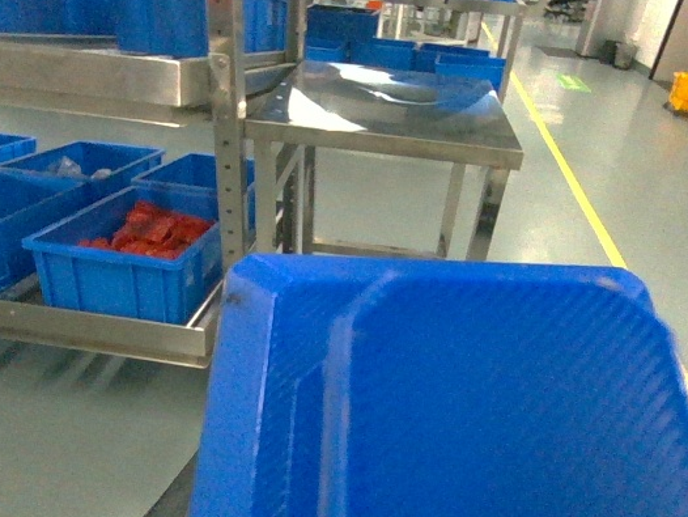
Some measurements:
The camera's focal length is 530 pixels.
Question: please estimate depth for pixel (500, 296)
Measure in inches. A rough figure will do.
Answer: About 3 in.

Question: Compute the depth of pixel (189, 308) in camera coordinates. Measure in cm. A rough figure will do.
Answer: Somewhere near 118 cm.

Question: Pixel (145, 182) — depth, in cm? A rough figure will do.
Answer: 155 cm or so.

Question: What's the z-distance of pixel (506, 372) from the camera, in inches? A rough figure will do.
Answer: About 3 in from the camera.

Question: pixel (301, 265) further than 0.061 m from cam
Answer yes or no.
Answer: yes

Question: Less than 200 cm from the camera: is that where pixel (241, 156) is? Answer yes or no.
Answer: yes

